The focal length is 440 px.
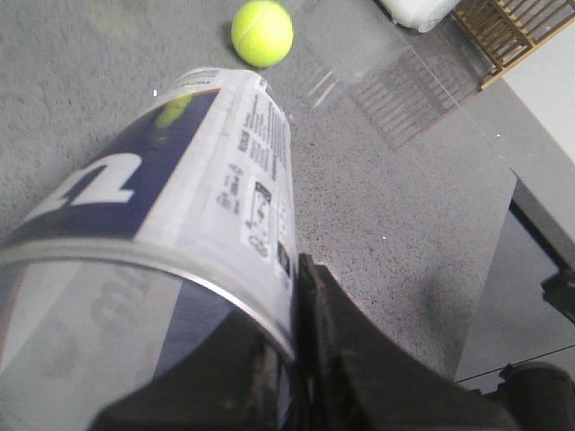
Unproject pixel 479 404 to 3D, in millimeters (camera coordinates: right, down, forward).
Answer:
(26, 29, 61)

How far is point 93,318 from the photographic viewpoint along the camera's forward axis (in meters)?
0.148

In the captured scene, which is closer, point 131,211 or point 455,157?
point 131,211

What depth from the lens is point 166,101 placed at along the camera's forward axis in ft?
0.525

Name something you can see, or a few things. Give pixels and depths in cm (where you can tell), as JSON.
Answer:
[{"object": "wooden rack", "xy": [512, 27]}, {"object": "can", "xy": [207, 180], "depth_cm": 11.1}]

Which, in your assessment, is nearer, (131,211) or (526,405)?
(131,211)

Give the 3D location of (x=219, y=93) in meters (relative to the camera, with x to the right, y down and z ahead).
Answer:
(-0.026, -0.039, 0.168)

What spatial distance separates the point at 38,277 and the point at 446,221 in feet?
1.720

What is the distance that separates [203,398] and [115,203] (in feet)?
0.159

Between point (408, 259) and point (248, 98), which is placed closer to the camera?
point (248, 98)

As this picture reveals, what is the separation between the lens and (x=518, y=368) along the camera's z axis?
44.7cm

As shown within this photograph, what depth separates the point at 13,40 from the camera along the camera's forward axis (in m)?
0.307

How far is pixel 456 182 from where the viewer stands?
65.8 centimetres

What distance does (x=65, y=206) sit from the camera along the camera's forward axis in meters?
0.095

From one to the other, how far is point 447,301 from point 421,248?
0.063 metres

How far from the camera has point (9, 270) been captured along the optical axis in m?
0.118

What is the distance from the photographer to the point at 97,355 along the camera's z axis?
143 millimetres
